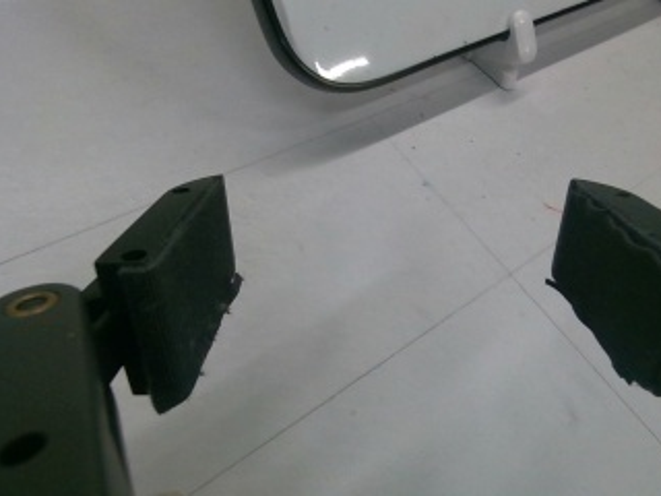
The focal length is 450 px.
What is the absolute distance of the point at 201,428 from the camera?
131mm

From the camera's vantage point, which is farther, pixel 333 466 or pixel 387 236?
pixel 387 236

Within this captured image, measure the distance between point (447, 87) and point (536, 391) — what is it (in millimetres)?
148

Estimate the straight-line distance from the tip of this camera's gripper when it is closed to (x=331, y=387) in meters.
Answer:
0.059

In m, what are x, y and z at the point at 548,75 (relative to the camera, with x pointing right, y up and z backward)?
(0.117, 0.093, -0.231)

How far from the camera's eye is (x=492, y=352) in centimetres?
14.9

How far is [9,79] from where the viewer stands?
0.196 meters

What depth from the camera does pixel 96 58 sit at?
0.207 m

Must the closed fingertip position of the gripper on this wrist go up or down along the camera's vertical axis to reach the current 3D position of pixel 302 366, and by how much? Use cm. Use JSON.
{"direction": "down", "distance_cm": 4.2}

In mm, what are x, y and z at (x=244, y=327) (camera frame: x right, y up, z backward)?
(-27, -26, -148)

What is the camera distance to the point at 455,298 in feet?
0.521

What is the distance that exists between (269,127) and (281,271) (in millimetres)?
70

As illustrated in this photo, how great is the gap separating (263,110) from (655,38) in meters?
0.250

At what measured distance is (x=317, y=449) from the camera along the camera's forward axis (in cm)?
13.0

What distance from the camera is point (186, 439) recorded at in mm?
129

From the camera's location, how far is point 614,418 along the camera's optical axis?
14.0cm

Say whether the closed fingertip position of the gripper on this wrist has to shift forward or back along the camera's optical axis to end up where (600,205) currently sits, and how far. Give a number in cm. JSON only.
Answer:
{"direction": "back", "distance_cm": 2.0}

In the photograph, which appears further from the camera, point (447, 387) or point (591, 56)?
point (591, 56)

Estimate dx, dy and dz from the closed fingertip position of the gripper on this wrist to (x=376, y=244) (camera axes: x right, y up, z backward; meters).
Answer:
(0.004, -0.003, -0.061)

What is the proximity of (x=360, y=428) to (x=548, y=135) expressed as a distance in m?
0.162

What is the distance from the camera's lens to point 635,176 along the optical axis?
0.198m

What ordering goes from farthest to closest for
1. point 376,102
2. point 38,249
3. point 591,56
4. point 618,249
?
1. point 591,56
2. point 376,102
3. point 38,249
4. point 618,249

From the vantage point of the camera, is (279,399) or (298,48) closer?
(279,399)

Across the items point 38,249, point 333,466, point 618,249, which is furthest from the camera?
point 38,249

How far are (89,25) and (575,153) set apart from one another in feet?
0.773

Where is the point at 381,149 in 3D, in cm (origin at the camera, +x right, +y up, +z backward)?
(2.2, 4.2, -19.3)

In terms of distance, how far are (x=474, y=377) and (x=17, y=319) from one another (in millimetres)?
124
